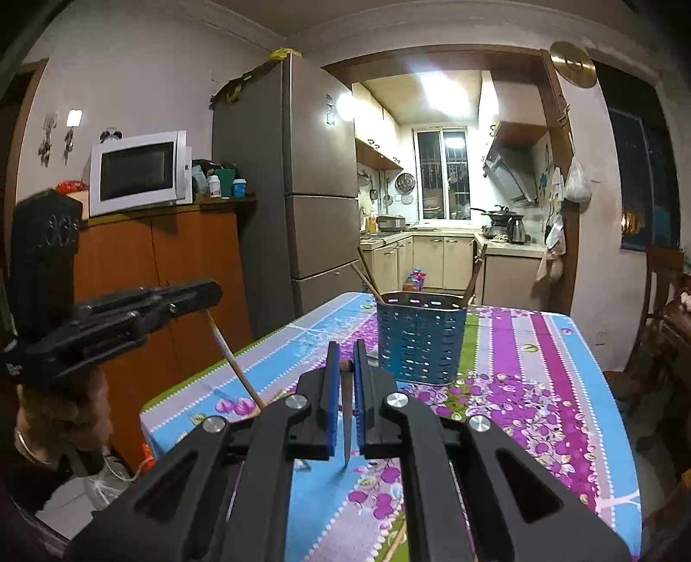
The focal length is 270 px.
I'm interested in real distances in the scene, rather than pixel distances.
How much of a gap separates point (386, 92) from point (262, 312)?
8.284 ft

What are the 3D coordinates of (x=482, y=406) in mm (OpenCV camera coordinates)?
(212, 188, 346)

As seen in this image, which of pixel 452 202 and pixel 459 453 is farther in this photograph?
pixel 452 202

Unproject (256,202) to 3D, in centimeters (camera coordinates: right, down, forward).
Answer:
(-40.9, -37.8, 111.0)

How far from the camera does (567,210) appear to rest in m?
1.090

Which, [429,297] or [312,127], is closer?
[429,297]

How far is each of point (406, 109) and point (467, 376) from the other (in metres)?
3.258

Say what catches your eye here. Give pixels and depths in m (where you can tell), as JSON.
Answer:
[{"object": "orange cabinet", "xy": [164, 281]}, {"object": "microwave", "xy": [138, 172], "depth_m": 0.592}, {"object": "fridge", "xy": [311, 182], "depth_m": 1.090}]

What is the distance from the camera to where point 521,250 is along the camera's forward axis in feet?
4.850

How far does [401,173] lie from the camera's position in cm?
342.0

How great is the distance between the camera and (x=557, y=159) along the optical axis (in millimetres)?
1126

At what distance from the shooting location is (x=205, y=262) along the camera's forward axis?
94.0cm

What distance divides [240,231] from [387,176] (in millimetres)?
2857

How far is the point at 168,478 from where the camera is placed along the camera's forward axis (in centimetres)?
4.2

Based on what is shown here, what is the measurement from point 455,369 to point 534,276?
1521 mm

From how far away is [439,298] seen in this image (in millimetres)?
445

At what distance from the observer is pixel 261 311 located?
4.081 feet

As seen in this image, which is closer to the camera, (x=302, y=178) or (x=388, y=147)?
(x=302, y=178)
